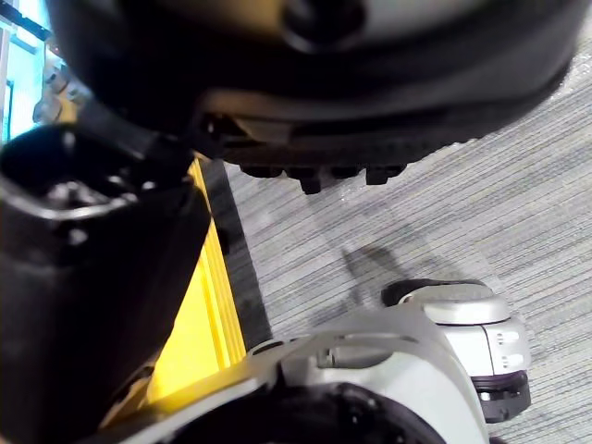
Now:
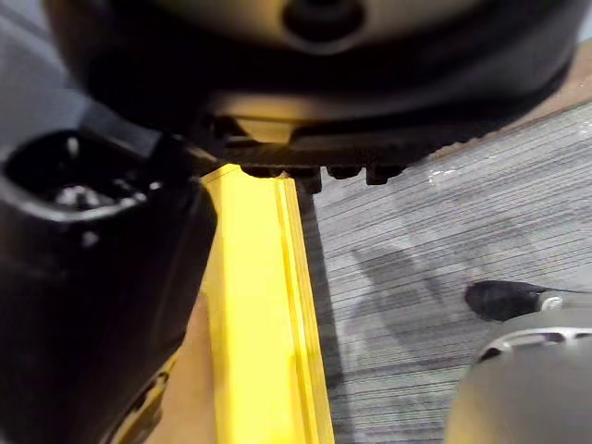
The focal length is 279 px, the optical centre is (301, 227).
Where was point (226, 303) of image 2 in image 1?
hidden
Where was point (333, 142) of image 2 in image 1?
on the gripper
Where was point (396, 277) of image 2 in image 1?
[322, 290]
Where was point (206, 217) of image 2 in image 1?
on the gripper
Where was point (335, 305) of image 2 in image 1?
[273, 326]
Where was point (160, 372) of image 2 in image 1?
on the gripper
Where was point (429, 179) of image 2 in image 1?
[339, 199]
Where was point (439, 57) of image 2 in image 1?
on the gripper
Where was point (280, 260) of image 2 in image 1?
[206, 295]
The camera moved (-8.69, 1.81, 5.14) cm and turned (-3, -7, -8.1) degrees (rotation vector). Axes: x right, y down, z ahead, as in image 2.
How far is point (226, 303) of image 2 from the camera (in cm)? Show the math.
In image 1: hidden, so can't triangulate
Depth by eye ≈ 51.3 cm
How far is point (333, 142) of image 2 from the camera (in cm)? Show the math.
In image 1: it moves with the camera, so can't triangulate
Depth by eye ≈ 6.5 cm
